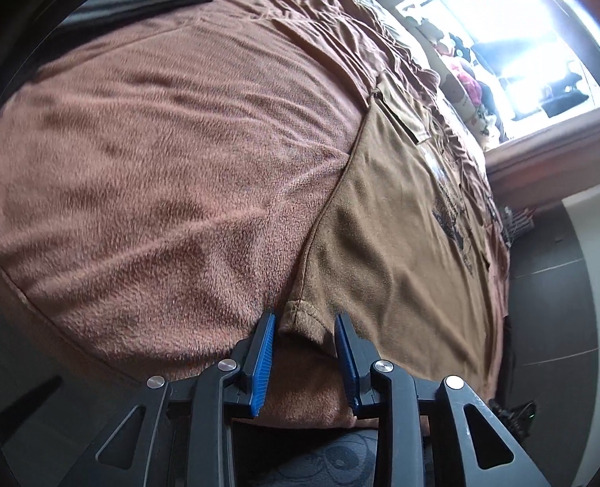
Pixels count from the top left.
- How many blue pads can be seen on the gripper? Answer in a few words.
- Two blue pads
- I want to know how far pixel <440, 122> is from the camera. Roughly is fine. Tell me briefly.
- Somewhere near 56 centimetres.
- Is the tan T-shirt at <395, 236> located more distant from the camera compared to pixel <252, 331>?
- yep
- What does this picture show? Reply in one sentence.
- A gripper with blue-padded jaws is reaching toward a brown garment laid out on a fuzzy pinkish-brown cover, with a bright window in the background.
- What's the range from the camera to the brown blanket at <164, 162>? Roughly is fine. Tell me briefly.
- Roughly 11 centimetres.
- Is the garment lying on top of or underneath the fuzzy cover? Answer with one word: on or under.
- On
